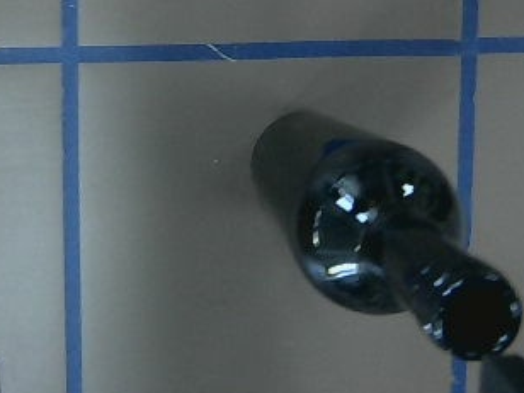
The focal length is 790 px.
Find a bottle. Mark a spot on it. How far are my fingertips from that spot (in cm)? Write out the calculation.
Where the fingertips would meet: at (234, 377), depth ~ 16.0 cm
Bottle: at (366, 210), depth ~ 31.8 cm
Forward = object depth - fingertip depth = 31.8 - 16.0 = 15.8 cm
Right of the fingertips ~ 6.6 cm
Down from the fingertips ~ -1.1 cm
Straight-line distance = sqrt(forward**2 + right**2 + down**2) = sqrt(15.8**2 + 6.6**2 + (-1.1)**2) = 17.2 cm
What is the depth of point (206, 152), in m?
0.485
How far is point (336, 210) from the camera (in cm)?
32.4
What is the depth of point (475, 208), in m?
0.495
